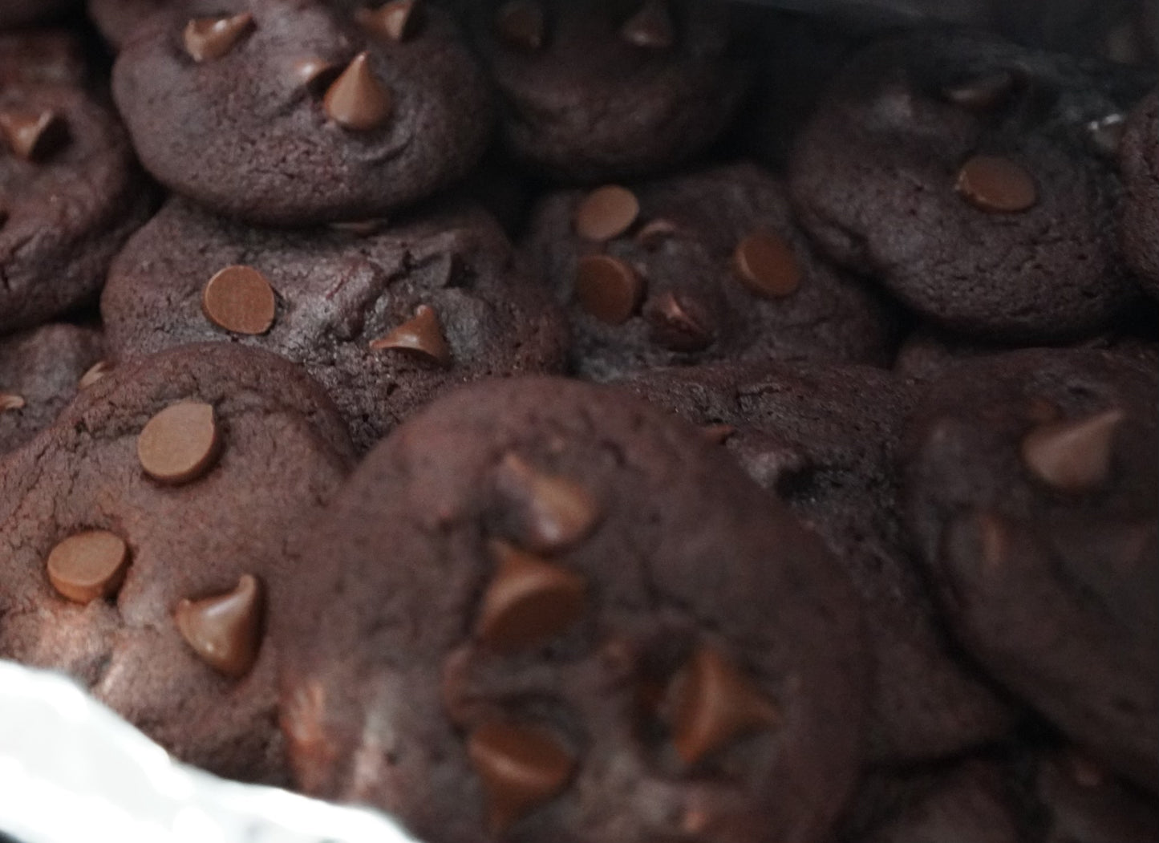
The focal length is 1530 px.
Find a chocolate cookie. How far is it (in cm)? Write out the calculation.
Pixel: (341, 304)
Edges: (108, 283), (560, 325)
Apparent size = sqrt((560 - 108)^2 + (325 - 283)^2) = 454 px
True size: about 6.2 cm
Distance = focal length * true size / apparent size = 1530 * 6.2 / 454 = 20.9 cm
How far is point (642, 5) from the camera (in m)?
0.226
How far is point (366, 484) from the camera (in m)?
0.156
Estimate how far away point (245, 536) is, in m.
0.173
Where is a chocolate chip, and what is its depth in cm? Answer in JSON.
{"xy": [715, 707], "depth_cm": 14.5}
